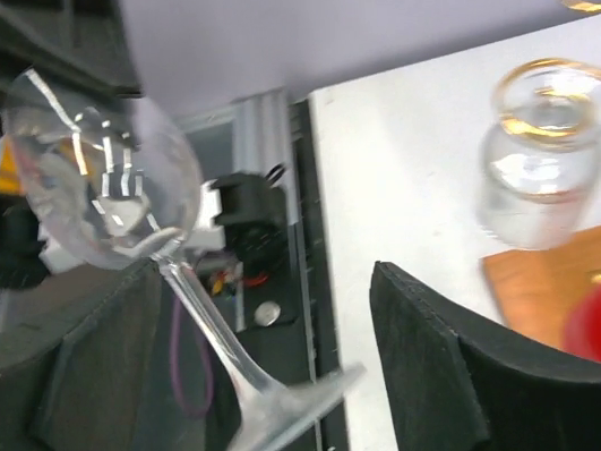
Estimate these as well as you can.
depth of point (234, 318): 639 mm
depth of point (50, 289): 744 mm
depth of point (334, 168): 706 mm
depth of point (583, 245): 549 mm
